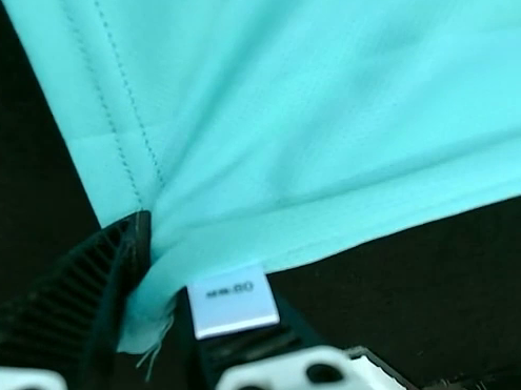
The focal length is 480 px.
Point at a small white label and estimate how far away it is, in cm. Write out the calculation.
Position in the image: (231, 305)
Edges: (191, 310), (271, 293)
Span in the image = √((271 - 191)² + (310 - 293)²) = 82 px
Actual span ≈ 1.6 cm
Distance = focal length · actual span / span in the image = 480 · 1.6 / 82 = 9.4 cm
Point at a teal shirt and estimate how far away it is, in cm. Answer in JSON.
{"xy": [288, 70], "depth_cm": 12.7}
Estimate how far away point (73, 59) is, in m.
0.121
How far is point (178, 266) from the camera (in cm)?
11.1
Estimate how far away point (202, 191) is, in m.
0.132
